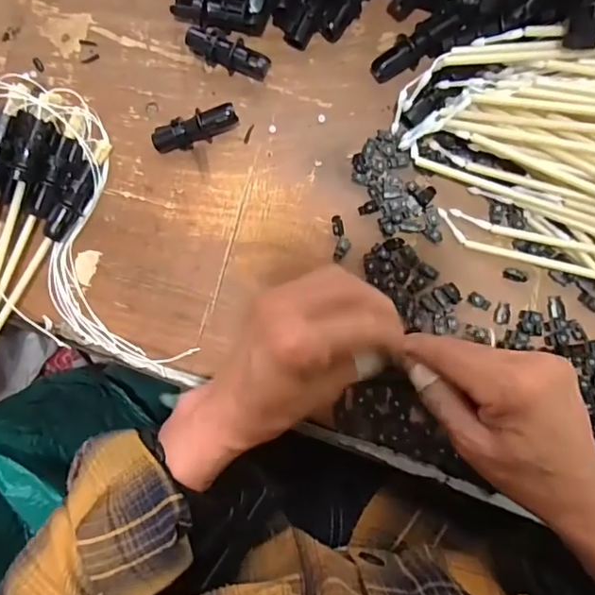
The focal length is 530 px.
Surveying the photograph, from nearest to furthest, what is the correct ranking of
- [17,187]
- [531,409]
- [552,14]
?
[531,409]
[552,14]
[17,187]

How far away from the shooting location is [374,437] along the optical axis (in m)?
0.391

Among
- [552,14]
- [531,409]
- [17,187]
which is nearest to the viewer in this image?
[531,409]

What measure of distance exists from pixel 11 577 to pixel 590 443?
1.028 ft

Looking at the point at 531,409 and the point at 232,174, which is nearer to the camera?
the point at 531,409

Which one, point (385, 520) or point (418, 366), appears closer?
point (418, 366)

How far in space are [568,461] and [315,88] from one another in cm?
29.6

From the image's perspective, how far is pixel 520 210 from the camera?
15.17 inches

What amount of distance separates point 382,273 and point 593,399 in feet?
0.534

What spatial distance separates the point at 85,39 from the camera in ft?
1.339

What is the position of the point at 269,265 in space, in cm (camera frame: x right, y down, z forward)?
(-2.2, -2.5, 40.2)

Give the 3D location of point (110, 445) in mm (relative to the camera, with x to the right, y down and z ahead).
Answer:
(-108, 84, 301)

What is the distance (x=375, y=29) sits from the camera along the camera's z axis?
0.398m

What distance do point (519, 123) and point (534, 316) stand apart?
0.439 feet

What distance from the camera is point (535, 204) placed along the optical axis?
378mm

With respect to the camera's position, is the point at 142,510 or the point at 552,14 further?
the point at 552,14

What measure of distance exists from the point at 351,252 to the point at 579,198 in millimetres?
156

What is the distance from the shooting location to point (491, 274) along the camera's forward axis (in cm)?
39.1

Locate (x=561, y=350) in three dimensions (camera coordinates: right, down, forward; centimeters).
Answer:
(17.9, 3.5, 38.0)

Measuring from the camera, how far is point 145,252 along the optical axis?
0.406m

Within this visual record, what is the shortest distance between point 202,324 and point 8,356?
58.0cm

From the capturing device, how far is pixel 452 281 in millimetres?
393

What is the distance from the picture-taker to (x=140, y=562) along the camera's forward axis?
0.283 metres
